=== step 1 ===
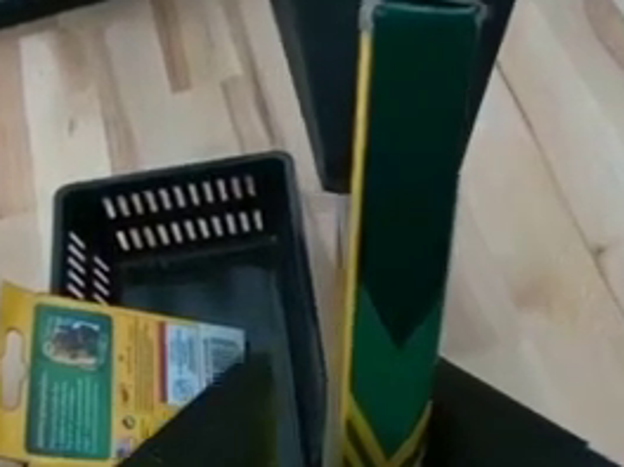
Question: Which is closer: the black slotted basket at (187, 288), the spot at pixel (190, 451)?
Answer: spot at pixel (190, 451)

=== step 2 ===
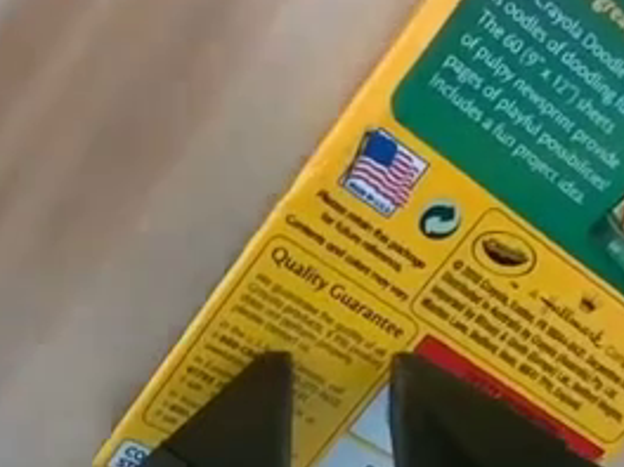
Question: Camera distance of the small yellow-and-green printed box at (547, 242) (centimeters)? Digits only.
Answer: 11.6

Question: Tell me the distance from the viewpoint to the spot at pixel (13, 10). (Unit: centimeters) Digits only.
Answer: 11.2

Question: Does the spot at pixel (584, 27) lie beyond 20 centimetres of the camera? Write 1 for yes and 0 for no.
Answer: 0

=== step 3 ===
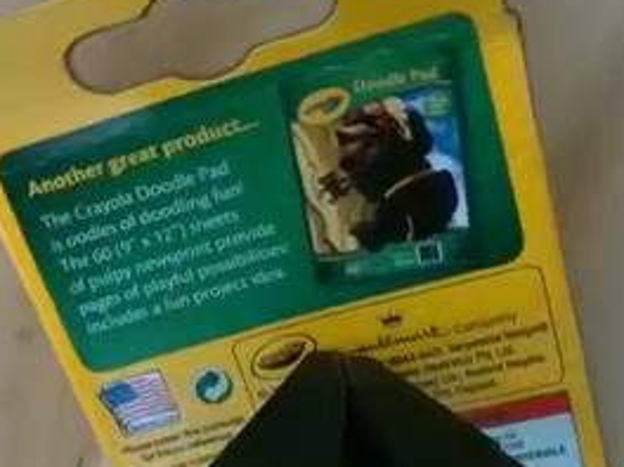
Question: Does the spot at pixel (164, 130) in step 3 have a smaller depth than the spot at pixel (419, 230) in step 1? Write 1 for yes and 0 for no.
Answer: 0

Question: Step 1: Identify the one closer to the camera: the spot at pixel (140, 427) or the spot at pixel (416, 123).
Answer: spot at pixel (416, 123)

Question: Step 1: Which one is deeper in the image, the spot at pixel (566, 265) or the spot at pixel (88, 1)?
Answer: spot at pixel (88, 1)

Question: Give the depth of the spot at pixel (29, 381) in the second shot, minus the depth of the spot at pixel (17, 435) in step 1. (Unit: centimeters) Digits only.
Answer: -13.5

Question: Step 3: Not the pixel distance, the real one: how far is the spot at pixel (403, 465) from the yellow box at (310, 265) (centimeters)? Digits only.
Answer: 3.9

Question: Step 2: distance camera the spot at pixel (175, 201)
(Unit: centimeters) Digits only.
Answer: 13.0

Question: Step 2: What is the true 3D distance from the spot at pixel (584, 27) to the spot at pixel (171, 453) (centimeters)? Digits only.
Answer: 7.9

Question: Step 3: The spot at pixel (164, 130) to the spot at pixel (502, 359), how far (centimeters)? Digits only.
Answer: 5.7

